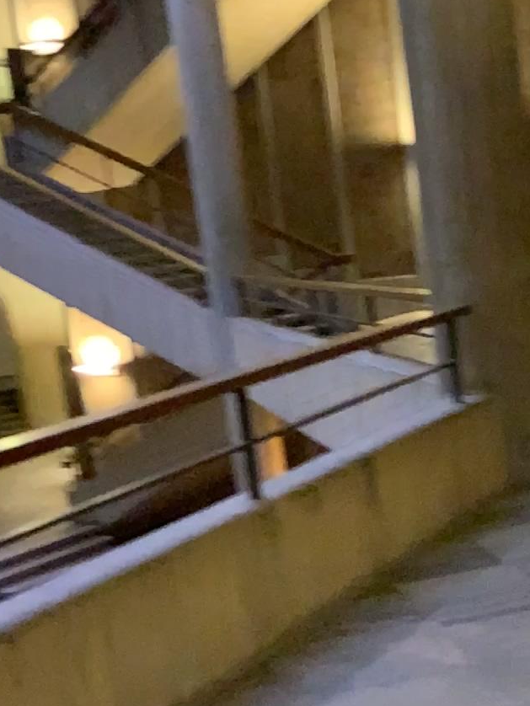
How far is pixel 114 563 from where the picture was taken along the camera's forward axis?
12.7 feet

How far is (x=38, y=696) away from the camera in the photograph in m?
3.52

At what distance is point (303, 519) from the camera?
4.77 m

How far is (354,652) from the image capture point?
4.19m

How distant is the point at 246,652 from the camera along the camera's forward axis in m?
4.33
